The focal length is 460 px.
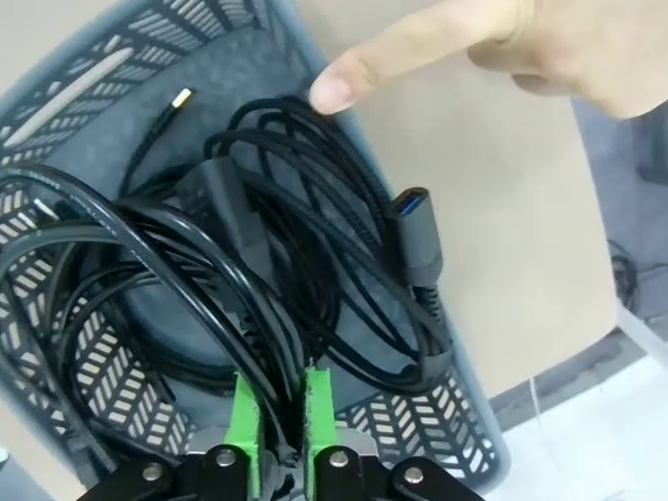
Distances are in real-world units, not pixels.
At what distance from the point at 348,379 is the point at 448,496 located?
266 mm

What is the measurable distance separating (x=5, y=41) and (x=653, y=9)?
36.6 centimetres

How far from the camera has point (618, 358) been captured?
1392mm

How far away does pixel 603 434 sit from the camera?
3.967ft

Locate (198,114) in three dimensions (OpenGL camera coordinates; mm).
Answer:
(-84, 85, -272)

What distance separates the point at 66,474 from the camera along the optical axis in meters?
0.371

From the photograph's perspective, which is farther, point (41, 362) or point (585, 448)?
point (585, 448)

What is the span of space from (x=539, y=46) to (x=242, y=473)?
6.19 inches

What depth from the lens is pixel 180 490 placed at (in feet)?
0.285

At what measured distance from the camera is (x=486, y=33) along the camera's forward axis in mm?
140

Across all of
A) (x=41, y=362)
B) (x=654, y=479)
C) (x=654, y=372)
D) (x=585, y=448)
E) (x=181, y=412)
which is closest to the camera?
(x=41, y=362)

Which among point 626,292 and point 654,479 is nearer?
point 654,479

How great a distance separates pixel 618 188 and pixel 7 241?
144.6cm

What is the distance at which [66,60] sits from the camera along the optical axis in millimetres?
149

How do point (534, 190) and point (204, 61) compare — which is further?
point (534, 190)

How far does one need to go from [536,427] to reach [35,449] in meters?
1.431

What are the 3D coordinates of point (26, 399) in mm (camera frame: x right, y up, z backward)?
(-169, -78, -205)

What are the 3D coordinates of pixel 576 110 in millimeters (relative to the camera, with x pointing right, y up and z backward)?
(666, 399, -1129)

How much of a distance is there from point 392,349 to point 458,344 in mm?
142

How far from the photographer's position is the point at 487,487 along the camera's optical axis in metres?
0.236

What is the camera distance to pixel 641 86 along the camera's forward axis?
137 mm

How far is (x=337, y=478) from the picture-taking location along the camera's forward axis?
3.53 inches

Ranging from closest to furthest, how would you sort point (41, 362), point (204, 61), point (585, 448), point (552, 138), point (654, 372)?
1. point (41, 362)
2. point (204, 61)
3. point (552, 138)
4. point (585, 448)
5. point (654, 372)
